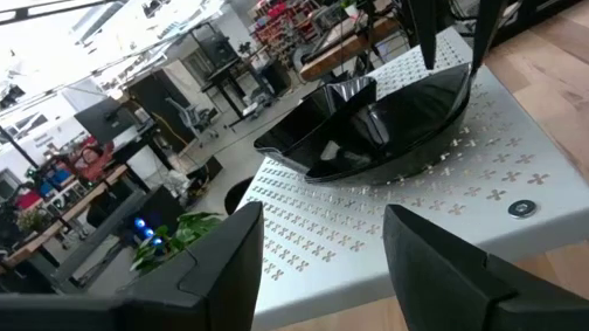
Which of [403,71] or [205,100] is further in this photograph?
[205,100]

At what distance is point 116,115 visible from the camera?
3.63 m

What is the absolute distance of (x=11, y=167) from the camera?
332.9cm

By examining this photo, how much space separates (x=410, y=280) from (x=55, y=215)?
3.37 metres

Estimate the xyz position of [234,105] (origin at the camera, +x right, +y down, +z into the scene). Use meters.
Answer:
(-0.732, -0.727, 4.594)

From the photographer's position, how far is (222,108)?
15.031 ft

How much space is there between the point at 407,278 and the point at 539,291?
32mm

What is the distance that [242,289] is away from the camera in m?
0.08

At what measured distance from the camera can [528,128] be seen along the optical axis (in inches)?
7.81

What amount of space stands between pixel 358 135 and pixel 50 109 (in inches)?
172.07

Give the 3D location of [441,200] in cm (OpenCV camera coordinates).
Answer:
(7.9, 1.9, 20.3)

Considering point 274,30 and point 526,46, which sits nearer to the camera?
point 526,46

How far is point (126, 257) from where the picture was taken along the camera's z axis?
10.583 feet

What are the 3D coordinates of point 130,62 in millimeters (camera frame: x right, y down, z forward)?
(-1794, -1125, 4098)

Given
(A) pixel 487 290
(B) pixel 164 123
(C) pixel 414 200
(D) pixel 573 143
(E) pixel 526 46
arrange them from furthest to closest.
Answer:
(B) pixel 164 123 > (E) pixel 526 46 > (D) pixel 573 143 > (C) pixel 414 200 > (A) pixel 487 290

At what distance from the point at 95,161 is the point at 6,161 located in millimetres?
745

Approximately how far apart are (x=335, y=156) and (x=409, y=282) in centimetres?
17.5

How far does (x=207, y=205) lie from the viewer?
363.2 cm

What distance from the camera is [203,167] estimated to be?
14.209ft

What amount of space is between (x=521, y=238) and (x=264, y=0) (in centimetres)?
470.1

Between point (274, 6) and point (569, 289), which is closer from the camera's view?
point (569, 289)

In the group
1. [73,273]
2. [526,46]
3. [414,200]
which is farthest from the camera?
[73,273]

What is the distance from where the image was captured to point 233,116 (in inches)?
183.44
